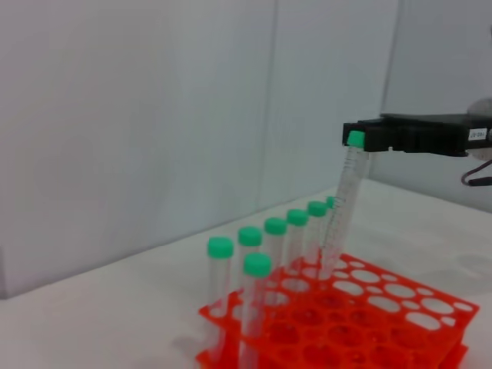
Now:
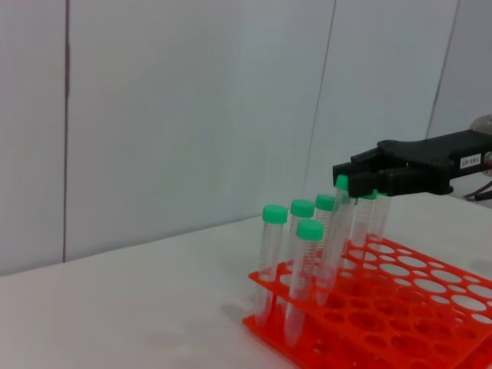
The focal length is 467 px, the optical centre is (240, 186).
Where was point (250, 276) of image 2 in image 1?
[200, 311]
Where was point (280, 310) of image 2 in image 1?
[234, 343]
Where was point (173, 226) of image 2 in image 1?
[121, 250]
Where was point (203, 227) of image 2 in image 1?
[154, 247]
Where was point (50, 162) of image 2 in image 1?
out of view
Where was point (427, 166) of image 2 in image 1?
moved
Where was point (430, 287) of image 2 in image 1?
[383, 305]
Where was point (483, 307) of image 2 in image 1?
[438, 325]
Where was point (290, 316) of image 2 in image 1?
[244, 355]
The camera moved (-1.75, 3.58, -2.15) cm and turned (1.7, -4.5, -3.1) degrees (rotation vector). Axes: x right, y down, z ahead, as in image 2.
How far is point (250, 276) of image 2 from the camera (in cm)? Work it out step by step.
Same point in image 1: (200, 311)
Lens distortion: small
With the camera's turn undone = (200, 311) rotated by (-1.7, 4.5, 3.1) degrees = (229, 324)
Parallax in y = 324 - 276 = 48 px
Pixels from centre = 324 - 186 = 138 px
Depth = (focal length × move down - pixels from centre × move ahead) / parallax = (467 × 3.58 - 138 × (-2.15)) / 48 = (1671.86 - (-296.7)) / 48 = 1968.56 / 48 = 41.0 cm
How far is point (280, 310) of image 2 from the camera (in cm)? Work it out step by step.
Same point in image 1: (234, 343)
Lens distortion: small
With the camera's turn undone = (234, 343) rotated by (-1.7, 4.5, 3.1) degrees = (262, 359)
Parallax in y = 359 - 310 = 49 px
Pixels from centre = 359 - 186 = 173 px
Depth = (focal length × move down - pixels from centre × move ahead) / parallax = (467 × 3.58 - 173 × (-2.15)) / 49 = (1671.86 - (-371.95)) / 49 = 2043.81 / 49 = 41.7 cm
